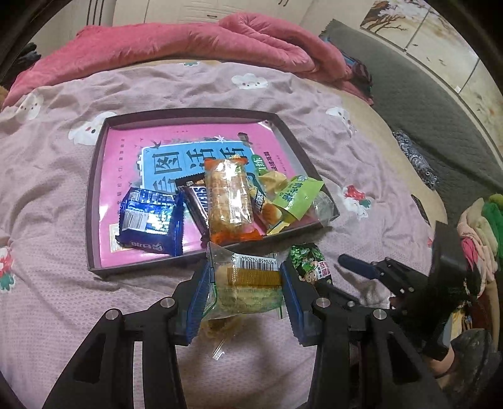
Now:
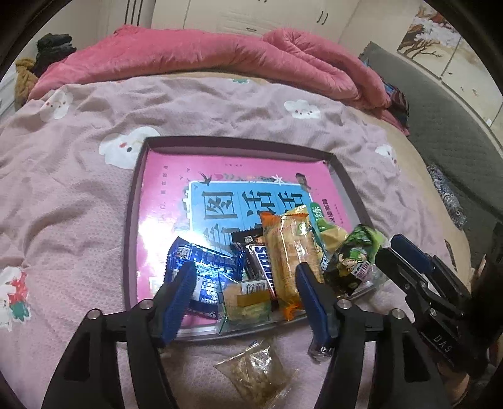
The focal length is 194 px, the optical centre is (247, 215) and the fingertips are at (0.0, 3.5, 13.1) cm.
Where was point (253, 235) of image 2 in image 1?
[193, 179]
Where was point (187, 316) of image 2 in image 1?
[138, 251]
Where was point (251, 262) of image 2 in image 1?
[191, 199]
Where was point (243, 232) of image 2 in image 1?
[184, 177]
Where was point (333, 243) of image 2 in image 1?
[271, 184]
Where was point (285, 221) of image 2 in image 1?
[220, 163]
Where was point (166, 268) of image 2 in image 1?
[120, 213]
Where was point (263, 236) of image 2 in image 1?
[202, 180]
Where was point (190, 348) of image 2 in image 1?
[140, 279]
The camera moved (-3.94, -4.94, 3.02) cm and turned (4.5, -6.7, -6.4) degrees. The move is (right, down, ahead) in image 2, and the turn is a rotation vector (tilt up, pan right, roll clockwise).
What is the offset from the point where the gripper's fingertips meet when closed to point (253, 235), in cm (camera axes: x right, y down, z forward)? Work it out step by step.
Match in image 1: (193, 179)
Lens distortion: small
Corrected for the turn = (193, 179) rotated by (-4.5, 6.7, 6.4) degrees = (221, 191)
Disparity in y = 191 − 235 = -44 px
Pixels from centre = 191 − 215 = -24 px
Depth = (focal length × move down − pixels from centre × move ahead) ÷ disparity = (194 × (-4.94) − (-24) × 3.02) ÷ (-44) = (-958.36 − (-72.48)) ÷ (-44) = -885.88 ÷ (-44) = 20.1 cm
Right of the camera = (x − centre x) × depth ÷ focal length = (253 − 247) × 20.1 ÷ 194 = 0.6 cm
Down from the camera = (y − centre y) × depth ÷ focal length = (235 − 215) × 20.1 ÷ 194 = 2.1 cm
Offset = (right, down, depth) − fingertips = (0.6, 2.1, 20.1) − (0.0, 3.5, 13.1) = (0.6, -1.4, 7.0) cm
Between the fingers? no
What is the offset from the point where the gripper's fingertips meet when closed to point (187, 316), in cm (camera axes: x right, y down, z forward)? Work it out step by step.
Match in image 1: (138, 251)
Lens distortion: too large to triangulate
Depth by eye ≈ 15.1 cm
Right of the camera ≈ -5.4 cm
Down from the camera ≈ 9.0 cm
Offset = (right, down, depth) − fingertips = (-5.4, 9.0, 15.1) − (0.0, 3.5, 13.1) = (-5.4, 5.5, 2.0) cm
Between the fingers? no
